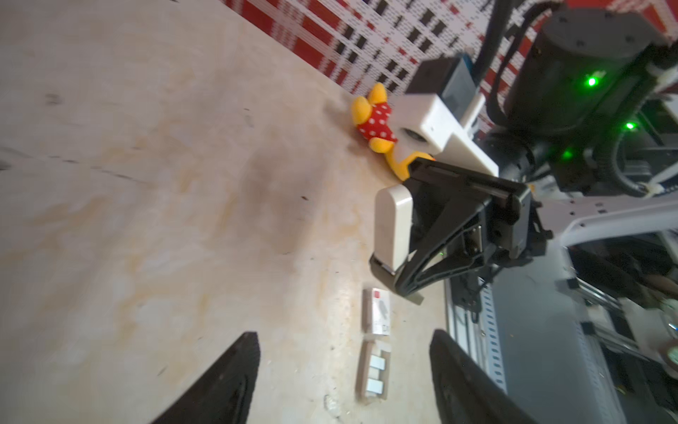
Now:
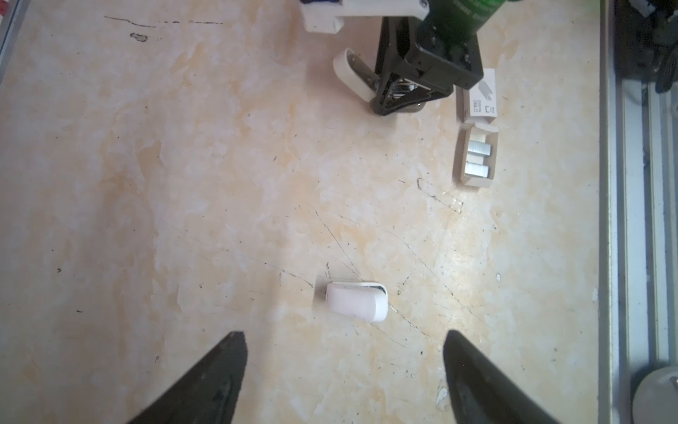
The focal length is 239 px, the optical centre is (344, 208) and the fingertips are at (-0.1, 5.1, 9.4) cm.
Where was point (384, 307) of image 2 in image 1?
out of view
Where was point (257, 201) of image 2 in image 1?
out of view
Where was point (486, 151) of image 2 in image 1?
[381, 365]
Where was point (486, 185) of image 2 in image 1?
[379, 400]
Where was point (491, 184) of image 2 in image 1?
[384, 399]
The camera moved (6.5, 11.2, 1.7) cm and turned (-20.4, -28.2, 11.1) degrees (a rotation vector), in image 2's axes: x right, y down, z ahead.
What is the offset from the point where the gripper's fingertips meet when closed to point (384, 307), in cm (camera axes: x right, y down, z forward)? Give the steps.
Same point in image 1: out of view, so can't triangulate
Estimated depth ≈ 20.9 cm
Right of the camera ≈ 3.5 cm
Down from the camera ≈ 8.0 cm
From the fingertips = (right, down, depth) - fingertips = (3.5, 8.0, 20.9) - (-0.1, 5.1, 9.4) = (3.6, 2.9, 11.5) cm
Would the fingertips close on that exact spot? no
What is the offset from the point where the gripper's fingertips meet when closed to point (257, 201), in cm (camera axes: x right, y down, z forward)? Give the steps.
Same point in image 1: out of view, so can't triangulate
Estimated depth ≈ 26.4 cm
Right of the camera = (x - centre x) × depth / focal length = (257 - 344) × 26.4 / 239 = -9.6 cm
Down from the camera = (y - centre y) × depth / focal length = (201 - 208) × 26.4 / 239 = -0.8 cm
From the fingertips = (right, down, depth) - fingertips = (-9.6, -0.8, 26.4) - (-0.1, 5.1, 9.4) = (-9.5, -5.9, 17.0) cm
Would the fingertips close on that exact spot? no
